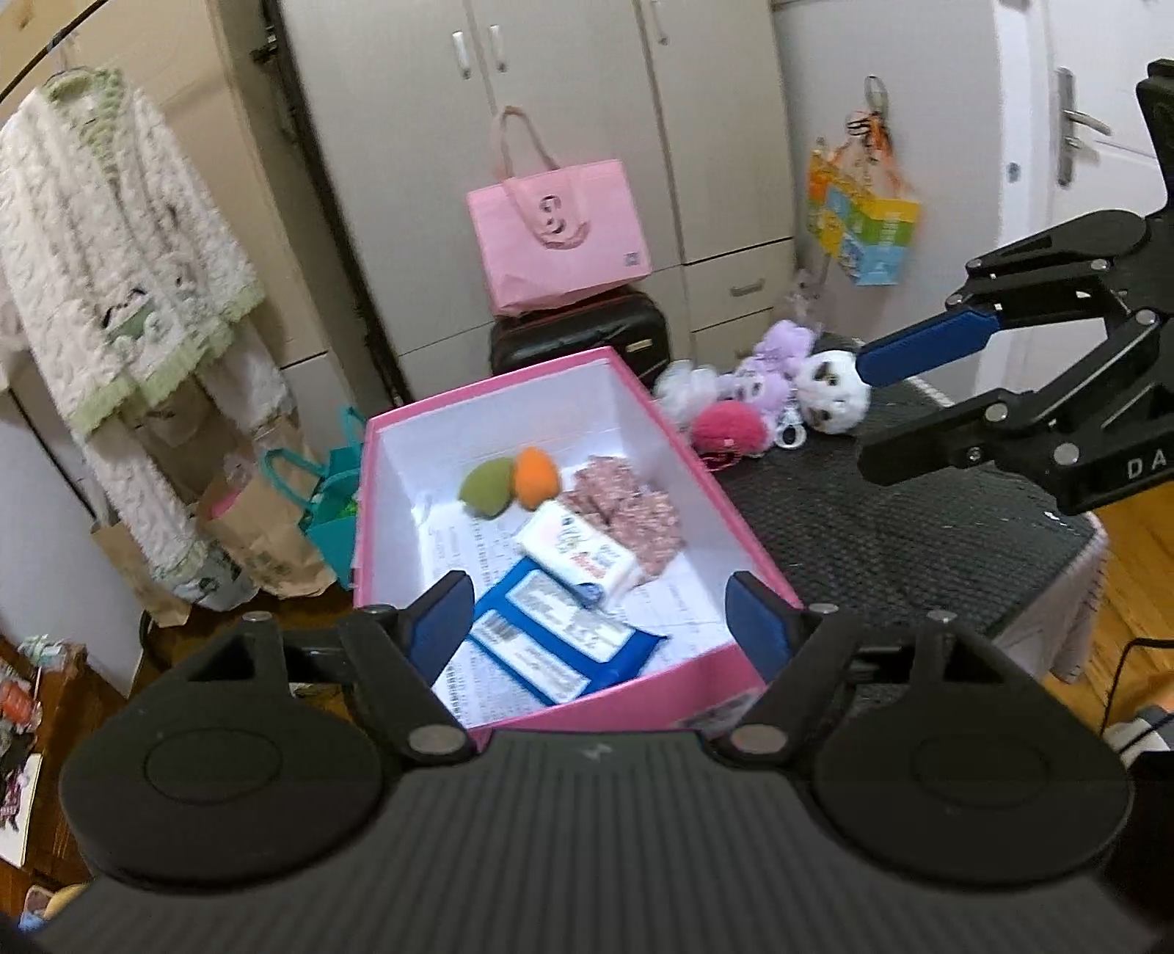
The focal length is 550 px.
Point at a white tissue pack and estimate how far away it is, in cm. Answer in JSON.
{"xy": [576, 555], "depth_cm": 37.1}
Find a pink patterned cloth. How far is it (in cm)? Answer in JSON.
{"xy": [630, 515], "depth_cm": 39.1}
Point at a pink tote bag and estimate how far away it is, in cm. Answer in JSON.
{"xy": [561, 227], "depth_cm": 99.9}
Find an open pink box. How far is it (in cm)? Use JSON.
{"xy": [739, 544], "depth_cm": 26.7}
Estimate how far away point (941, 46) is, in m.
0.581
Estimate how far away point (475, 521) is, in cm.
45.9
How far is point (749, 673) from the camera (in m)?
0.232
